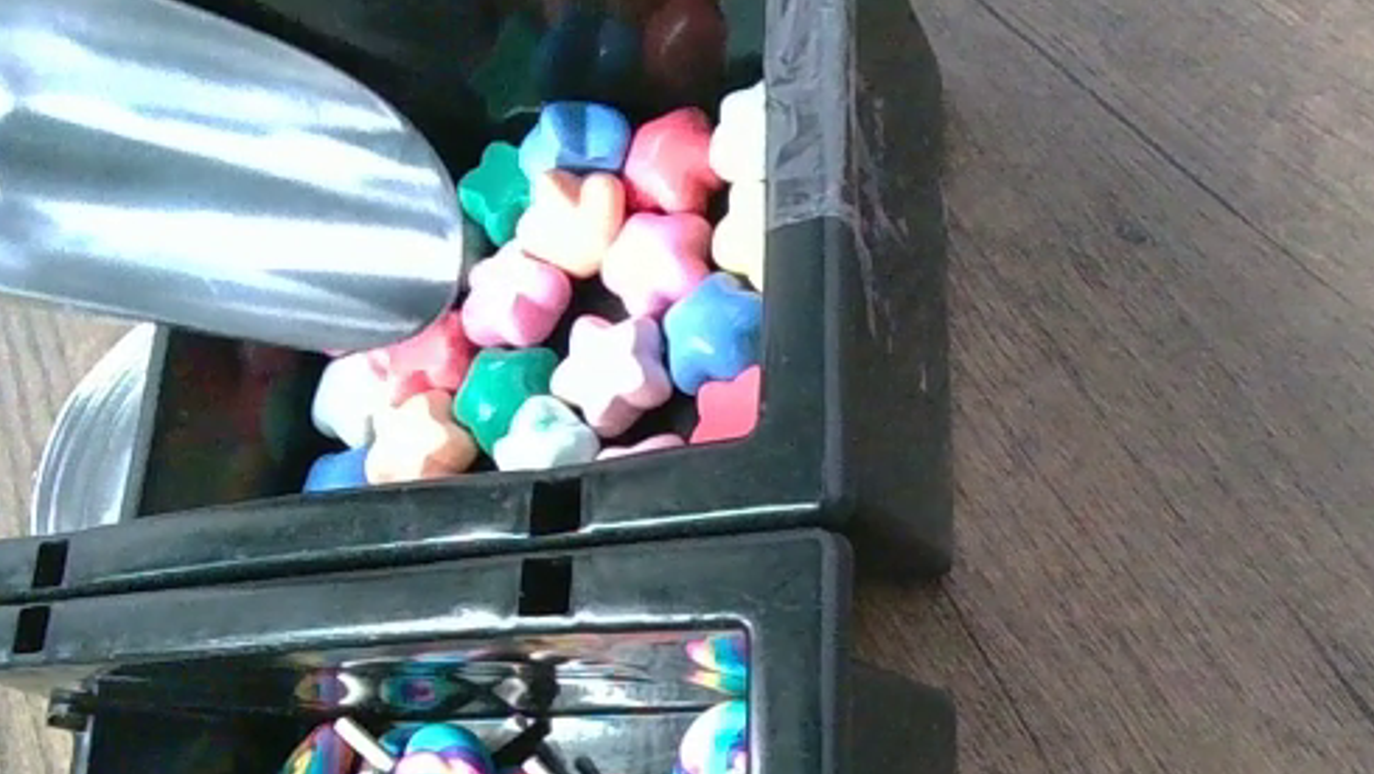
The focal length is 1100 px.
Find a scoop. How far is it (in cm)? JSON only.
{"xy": [150, 161], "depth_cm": 18.1}
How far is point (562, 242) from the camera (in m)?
0.217
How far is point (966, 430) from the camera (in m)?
0.194
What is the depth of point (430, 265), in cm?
22.2
